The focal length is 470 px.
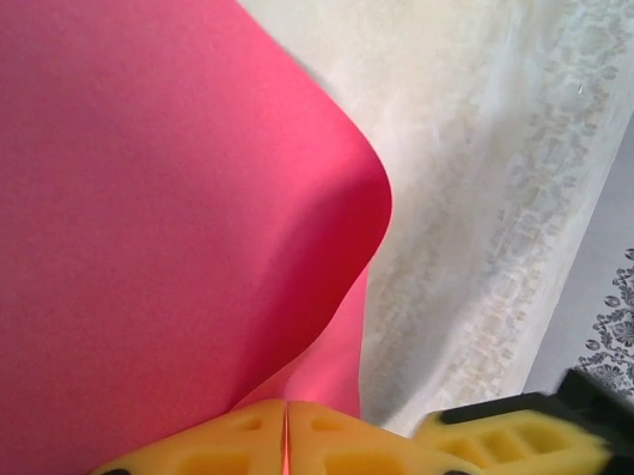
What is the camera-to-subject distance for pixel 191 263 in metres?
0.07

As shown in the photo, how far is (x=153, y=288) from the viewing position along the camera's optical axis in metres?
0.06

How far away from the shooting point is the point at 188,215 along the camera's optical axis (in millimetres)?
63

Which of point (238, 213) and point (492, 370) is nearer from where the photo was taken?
point (238, 213)

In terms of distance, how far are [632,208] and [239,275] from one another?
574mm

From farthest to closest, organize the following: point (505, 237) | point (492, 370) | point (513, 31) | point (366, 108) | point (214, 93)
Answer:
point (492, 370), point (505, 237), point (513, 31), point (366, 108), point (214, 93)

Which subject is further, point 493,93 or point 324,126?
point 493,93

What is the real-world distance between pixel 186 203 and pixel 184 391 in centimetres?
3.1

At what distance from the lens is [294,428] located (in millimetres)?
76

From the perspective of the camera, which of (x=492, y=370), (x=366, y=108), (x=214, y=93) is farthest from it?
(x=492, y=370)

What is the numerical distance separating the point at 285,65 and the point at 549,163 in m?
0.20

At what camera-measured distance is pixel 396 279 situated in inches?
4.95

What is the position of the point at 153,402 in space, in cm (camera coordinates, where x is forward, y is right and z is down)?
(6.8, -2.4, 2.5)

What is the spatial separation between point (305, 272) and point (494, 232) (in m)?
0.13

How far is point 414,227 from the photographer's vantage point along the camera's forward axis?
124mm

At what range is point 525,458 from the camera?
0.10 m

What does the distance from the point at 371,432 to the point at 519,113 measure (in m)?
0.13

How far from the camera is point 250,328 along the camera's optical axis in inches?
3.16

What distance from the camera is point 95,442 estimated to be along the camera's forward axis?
2.39 inches

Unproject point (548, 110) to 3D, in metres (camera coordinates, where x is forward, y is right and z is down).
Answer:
(0.194, 0.092, -0.050)

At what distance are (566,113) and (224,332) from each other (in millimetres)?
208

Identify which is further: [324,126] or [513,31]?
[513,31]

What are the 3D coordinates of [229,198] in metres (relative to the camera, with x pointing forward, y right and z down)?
(0.067, -0.013, -0.006)
